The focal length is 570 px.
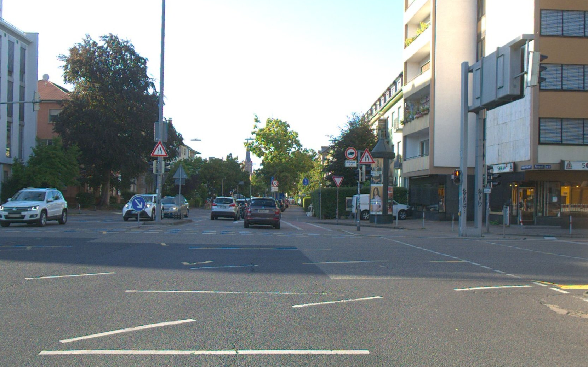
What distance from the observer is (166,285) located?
860 cm

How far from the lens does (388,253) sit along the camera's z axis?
569 inches

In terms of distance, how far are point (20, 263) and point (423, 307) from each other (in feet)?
25.5

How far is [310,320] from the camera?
21.7 feet

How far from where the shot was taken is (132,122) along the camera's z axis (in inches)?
2232

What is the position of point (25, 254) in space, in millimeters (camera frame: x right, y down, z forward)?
(-5988, 1513, 12622)

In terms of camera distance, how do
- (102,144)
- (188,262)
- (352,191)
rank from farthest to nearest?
(102,144)
(352,191)
(188,262)

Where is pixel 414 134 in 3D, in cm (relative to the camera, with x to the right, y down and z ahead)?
(944, -367, 4511)

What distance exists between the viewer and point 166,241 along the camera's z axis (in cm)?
1706

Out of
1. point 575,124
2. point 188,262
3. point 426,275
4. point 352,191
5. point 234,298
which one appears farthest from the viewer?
point 352,191

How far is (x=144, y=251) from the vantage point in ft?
44.8

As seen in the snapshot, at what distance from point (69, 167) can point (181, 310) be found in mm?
48660

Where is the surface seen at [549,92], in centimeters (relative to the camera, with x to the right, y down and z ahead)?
(1391, -472, 3142)

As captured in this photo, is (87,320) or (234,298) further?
(234,298)

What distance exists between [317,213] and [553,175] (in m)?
20.4

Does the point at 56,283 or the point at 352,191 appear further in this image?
the point at 352,191

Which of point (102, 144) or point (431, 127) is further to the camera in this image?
point (102, 144)

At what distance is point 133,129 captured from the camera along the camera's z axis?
57730mm

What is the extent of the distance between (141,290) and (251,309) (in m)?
1.93

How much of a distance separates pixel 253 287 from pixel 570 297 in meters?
4.65

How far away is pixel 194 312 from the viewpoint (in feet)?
22.3

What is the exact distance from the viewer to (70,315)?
6.51 m

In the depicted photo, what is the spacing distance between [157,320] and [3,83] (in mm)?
52780
